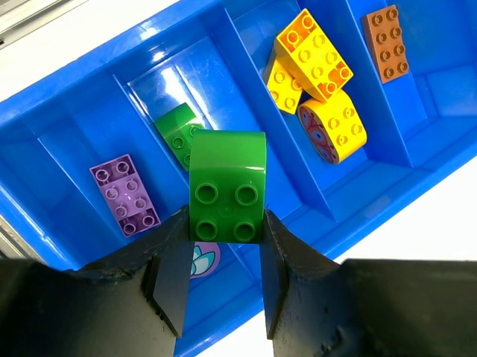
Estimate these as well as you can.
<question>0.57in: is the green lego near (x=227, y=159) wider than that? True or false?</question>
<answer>true</answer>
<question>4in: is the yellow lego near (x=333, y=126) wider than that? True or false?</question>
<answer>false</answer>
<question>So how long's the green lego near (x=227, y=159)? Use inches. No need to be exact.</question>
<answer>around 2in</answer>
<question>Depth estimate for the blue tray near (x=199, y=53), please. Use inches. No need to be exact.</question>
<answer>around 9in</answer>
